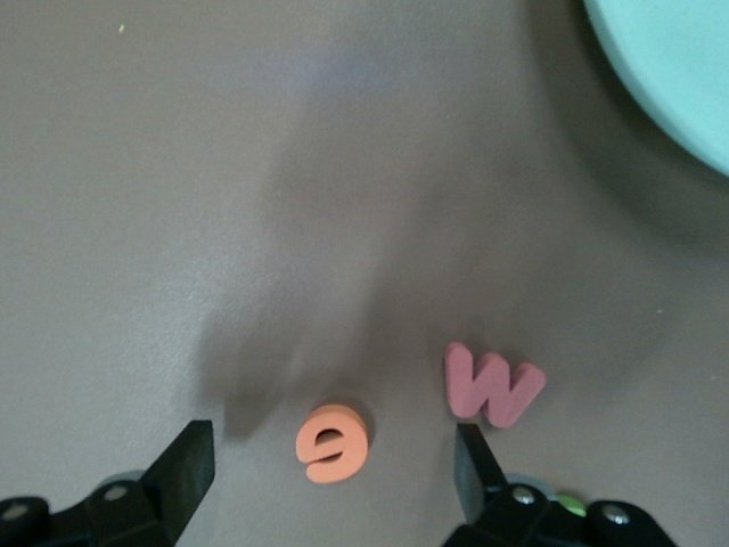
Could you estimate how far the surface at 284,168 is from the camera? about 0.154 m
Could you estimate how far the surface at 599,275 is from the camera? about 0.159 m
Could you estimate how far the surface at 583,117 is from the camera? about 0.153 m
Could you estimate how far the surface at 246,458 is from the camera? about 0.165 m
